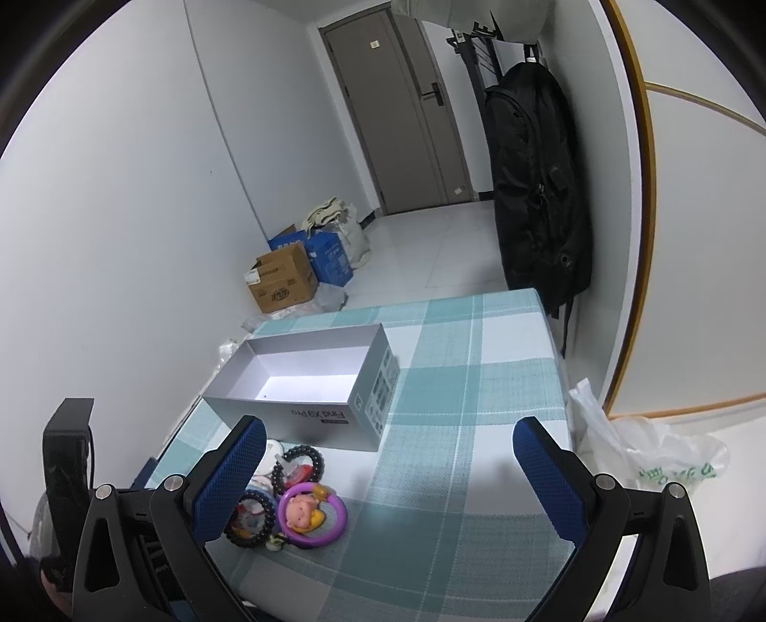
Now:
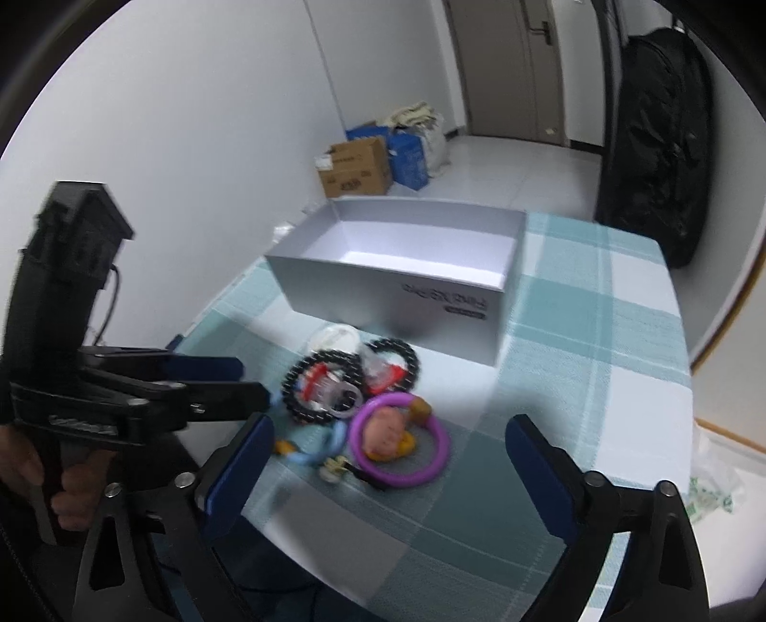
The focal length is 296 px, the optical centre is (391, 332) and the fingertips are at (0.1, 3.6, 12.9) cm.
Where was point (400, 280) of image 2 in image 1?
[289, 407]
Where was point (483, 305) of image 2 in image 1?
[342, 415]
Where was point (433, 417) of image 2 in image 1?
[334, 496]
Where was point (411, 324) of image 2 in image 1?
[314, 433]
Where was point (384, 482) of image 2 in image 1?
[304, 544]
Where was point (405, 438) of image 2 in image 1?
[314, 513]
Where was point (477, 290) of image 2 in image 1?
[333, 407]
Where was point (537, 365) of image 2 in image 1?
[410, 443]
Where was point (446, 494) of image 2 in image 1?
[351, 548]
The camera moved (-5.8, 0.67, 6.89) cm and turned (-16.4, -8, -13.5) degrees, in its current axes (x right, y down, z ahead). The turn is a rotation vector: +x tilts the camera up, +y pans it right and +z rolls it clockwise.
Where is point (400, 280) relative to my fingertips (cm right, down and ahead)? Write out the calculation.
Match in image 1: (289, 407)
Lens distortion: too large to triangulate
Depth by eye ≈ 16.0 cm
Right of the camera = (x − centre x) × depth / focal length = (400 − 391) × 16.0 / 296 = 0.5 cm
Down from the camera = (y − centre y) × depth / focal length = (280 − 332) × 16.0 / 296 = -2.8 cm
Offset = (right, down, depth) − fingertips = (0.5, -2.8, 16.0) − (0.1, 3.6, 12.9) = (0.4, -6.4, 3.1) cm
Between the fingers? no
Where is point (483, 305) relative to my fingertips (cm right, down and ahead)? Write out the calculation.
Match in image 1: (342, 415)
Lens distortion: small
Corrected for the turn = (342, 415) rotated by (16.4, 8, 13.5) degrees = (377, 320)
Parallax in x = 377 − 483 = -106 px
Pixels from centre = 377 − 391 = -14 px
Depth = (focal length × move right − pixels from centre × move ahead) / parallax = (296 × (-5.8) − (-14) × 6.89) / (-106) = (-1716.8 − (-96.46)) / (-106) = -1620.34 / (-106) = 15.3 cm
Right of the camera ≈ 4.9 cm
Down from the camera ≈ -1.5 cm
Offset = (right, down, depth) − fingertips = (4.9, -1.5, 15.3) − (0.1, 3.6, 12.9) = (4.8, -5.1, 2.4) cm
Between the fingers? no
